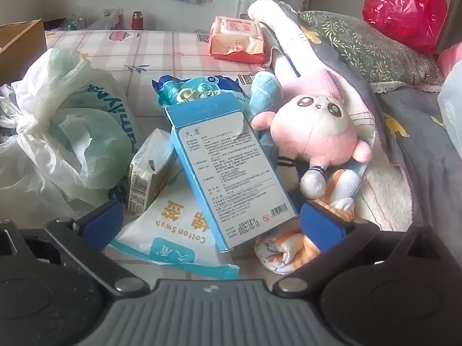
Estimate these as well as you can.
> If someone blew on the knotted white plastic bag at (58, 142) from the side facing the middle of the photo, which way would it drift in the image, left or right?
left
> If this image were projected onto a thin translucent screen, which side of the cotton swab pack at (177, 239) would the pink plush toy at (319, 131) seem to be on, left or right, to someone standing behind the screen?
left
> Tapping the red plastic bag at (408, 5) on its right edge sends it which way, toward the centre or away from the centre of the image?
toward the centre
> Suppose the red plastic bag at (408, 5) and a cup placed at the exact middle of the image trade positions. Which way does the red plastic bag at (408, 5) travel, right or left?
left
